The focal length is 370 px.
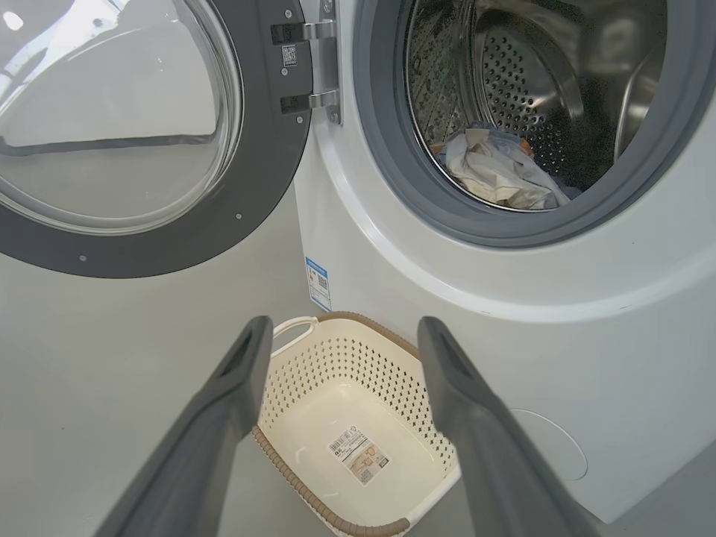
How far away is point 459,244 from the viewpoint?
16.62 inches

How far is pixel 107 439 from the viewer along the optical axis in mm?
515

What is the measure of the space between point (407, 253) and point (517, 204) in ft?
0.469

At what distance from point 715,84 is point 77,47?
1.513 feet

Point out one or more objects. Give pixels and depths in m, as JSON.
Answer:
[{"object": "perforated steel drum", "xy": [527, 74], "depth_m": 0.589}, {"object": "grey-blue rubber gasket", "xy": [393, 150], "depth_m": 0.446}, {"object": "clothes", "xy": [497, 171], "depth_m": 0.491}]

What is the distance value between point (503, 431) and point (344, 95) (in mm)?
444

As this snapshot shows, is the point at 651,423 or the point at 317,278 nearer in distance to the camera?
the point at 651,423

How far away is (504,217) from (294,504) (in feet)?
1.381

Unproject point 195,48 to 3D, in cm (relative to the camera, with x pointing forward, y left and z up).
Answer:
(33.1, 15.4, 20.9)

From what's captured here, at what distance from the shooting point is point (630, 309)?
29.9 cm

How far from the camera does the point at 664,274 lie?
28.0 centimetres

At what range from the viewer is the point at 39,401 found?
0.566 m

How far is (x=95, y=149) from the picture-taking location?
1.122 feet

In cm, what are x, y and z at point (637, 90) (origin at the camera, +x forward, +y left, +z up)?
(49.5, -36.9, 23.5)

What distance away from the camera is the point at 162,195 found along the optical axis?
0.411 metres

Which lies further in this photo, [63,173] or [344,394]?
[344,394]

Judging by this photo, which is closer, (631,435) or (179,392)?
(631,435)

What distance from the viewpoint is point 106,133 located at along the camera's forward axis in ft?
1.110
